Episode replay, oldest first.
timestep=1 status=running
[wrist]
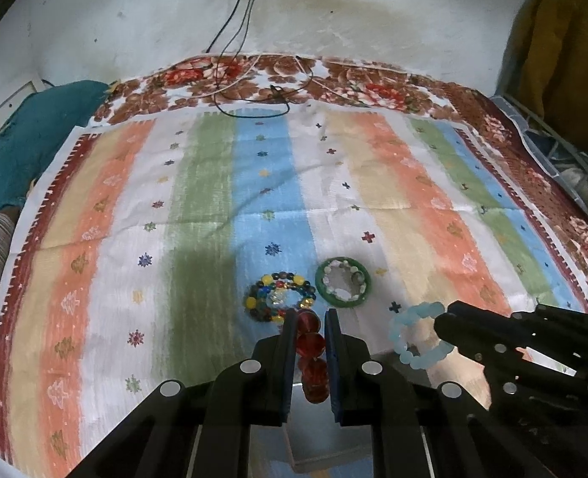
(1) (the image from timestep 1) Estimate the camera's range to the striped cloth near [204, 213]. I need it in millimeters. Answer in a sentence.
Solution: Along the camera's viewing axis, the striped cloth near [204, 213] is 390 millimetres out.
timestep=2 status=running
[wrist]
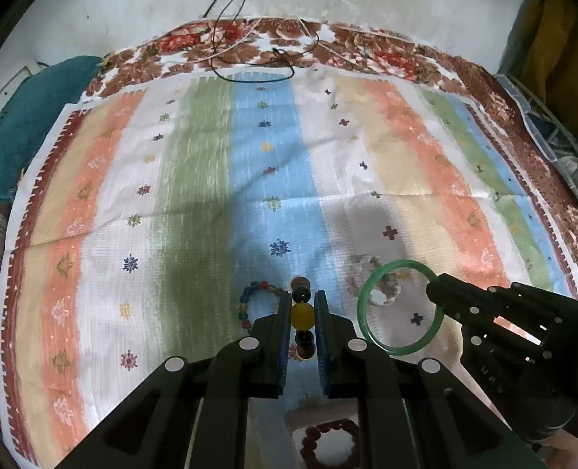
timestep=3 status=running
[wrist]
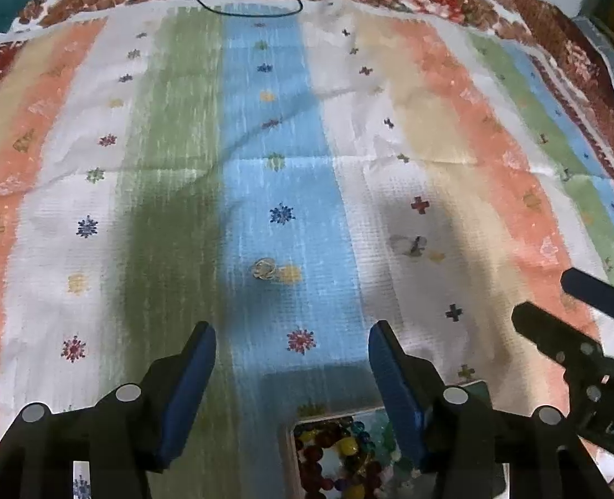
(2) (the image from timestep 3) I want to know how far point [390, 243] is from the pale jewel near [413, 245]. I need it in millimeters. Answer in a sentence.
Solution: The pale jewel near [413, 245] lies at a distance from point [390, 243] of about 23 millimetres.
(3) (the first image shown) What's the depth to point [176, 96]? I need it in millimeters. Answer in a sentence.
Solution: Measured from the camera, point [176, 96] is 645 millimetres away.
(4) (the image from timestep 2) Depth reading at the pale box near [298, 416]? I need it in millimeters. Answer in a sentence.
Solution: From where the picture was taken, the pale box near [298, 416] is about 186 millimetres away.
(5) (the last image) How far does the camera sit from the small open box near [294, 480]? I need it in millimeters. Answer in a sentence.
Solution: The small open box near [294, 480] sits 206 millimetres from the camera.
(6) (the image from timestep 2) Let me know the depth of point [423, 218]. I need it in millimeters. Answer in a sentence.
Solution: The z-distance from the camera to point [423, 218] is 307 millimetres.
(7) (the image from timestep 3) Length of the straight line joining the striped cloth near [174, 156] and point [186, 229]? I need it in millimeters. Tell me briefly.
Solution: Straight-line distance, the striped cloth near [174, 156] to point [186, 229]: 89 millimetres.
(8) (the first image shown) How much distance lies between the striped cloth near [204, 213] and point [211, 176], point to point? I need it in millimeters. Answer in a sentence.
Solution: Between the striped cloth near [204, 213] and point [211, 176], the distance is 92 millimetres.
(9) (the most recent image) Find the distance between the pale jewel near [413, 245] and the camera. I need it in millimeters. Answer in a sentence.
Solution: The pale jewel near [413, 245] lies at roughly 315 millimetres from the camera.
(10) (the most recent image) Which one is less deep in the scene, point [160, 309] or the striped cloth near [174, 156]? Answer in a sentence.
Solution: From the camera's viewpoint, the closer of point [160, 309] and the striped cloth near [174, 156] is point [160, 309].
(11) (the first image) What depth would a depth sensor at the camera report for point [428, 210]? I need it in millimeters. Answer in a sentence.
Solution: Along the camera's viewing axis, point [428, 210] is 436 millimetres out.
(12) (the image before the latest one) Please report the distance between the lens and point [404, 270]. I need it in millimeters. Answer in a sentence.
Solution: Point [404, 270] appears at a camera distance of 268 millimetres.
